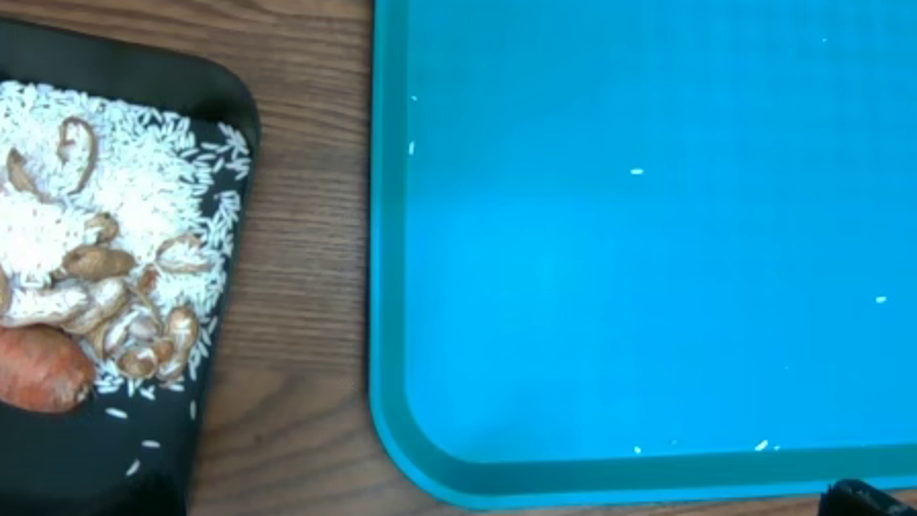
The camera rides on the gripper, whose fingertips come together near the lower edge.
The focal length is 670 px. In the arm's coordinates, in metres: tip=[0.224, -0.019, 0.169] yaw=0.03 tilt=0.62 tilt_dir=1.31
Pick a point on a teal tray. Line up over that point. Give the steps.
Teal tray: at (762, 259)
Spot straight below the gripper: (412, 413)
Offset right in the image ≈ 0.158 m
Offset up in the image ≈ 0.068 m
Image right, in the arm's axes = (cos(yaw), sin(yaw)) = (cos(0.03), sin(0.03)) = (1.000, 0.030)
Image up, in the arm's axes = (-sin(yaw), cos(yaw)) = (-0.030, 1.000)
Move = offset right * image right + offset up * image up = 0.158 * (1.000, 0.030) + 0.068 * (-0.030, 1.000) = (0.156, 0.073) m
Goal = tip + move = (0.224, -0.019) + (0.156, 0.073) = (0.380, 0.054) m
Length of the move = sqrt(0.156^2 + 0.073^2) = 0.172 m
Lined up already (within 0.02 m)? 0.172 >= 0.02, so no
